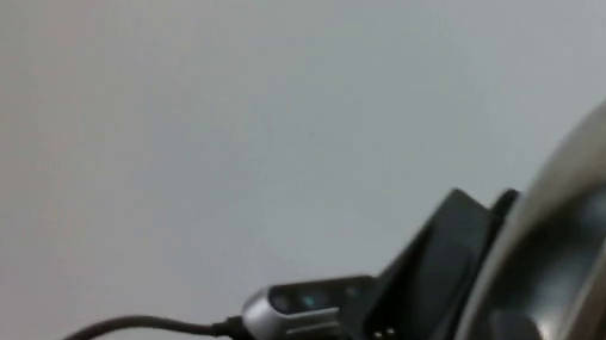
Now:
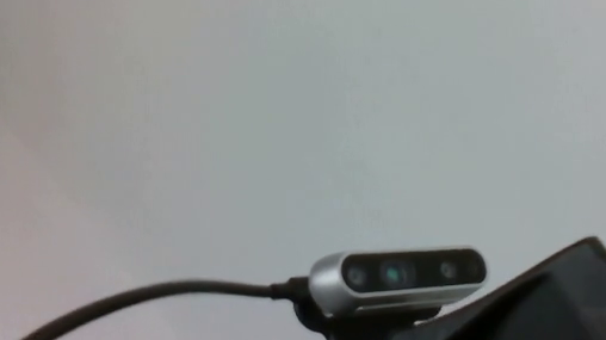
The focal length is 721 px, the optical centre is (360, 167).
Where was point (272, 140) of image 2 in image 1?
[179, 225]
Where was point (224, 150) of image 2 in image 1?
[135, 240]
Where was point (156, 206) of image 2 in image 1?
[70, 300]
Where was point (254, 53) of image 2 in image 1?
[160, 150]
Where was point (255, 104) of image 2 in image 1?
[163, 195]
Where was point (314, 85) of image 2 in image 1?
[215, 174]
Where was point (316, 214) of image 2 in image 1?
[223, 289]
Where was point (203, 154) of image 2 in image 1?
[115, 245]
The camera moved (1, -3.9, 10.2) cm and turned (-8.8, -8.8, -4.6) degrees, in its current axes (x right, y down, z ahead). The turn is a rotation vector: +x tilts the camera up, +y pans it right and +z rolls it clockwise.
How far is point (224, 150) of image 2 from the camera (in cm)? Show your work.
Same point in image 1: (135, 240)
Lens distortion: small
Without the rotation = (135, 240) rotated by (8.8, 8.8, 4.6) degrees = (252, 115)
Disparity in y = 115 − 150 = -35 px
Pixels from centre = 115 − 167 = -52 px
Depth = (focal length × move down − pixels from centre × move ahead) / disparity = (721 × (-3.9) − (-52) × 10.2) / (-35) = (-2811.9 − (-530.4)) / (-35) = -2281.5 / (-35) = 65.2 cm
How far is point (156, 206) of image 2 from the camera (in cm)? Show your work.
Same point in image 1: (70, 300)
Lens distortion: small
Without the rotation = (70, 300) rotated by (8.8, 8.8, 4.6) degrees = (190, 166)
Disparity in y = 166 − 206 = -40 px
Pixels from centre = 166 − 167 = -1 px
Depth = (focal length × move down − pixels from centre × move ahead) / disparity = (721 × (-3.9) − (-1) × 10.2) / (-40) = (-2811.9 − (-10.2)) / (-40) = -2801.7 / (-40) = 70.0 cm
